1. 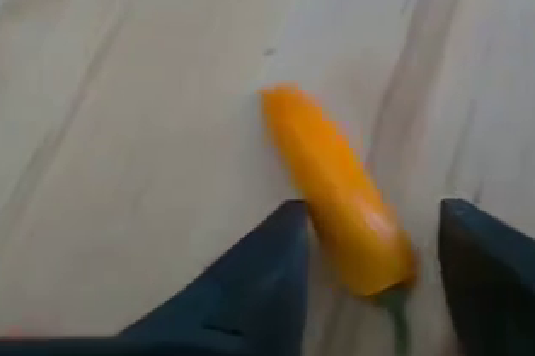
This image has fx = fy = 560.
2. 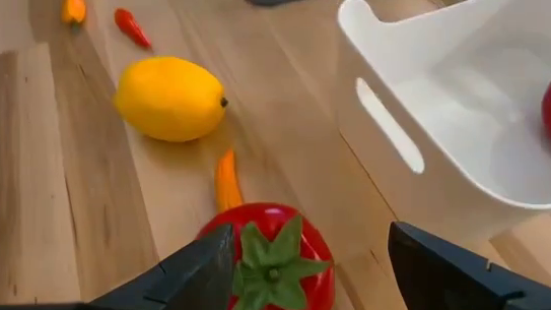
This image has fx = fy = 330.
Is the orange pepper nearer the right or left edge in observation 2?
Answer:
Left
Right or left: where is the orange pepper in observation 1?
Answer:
Right
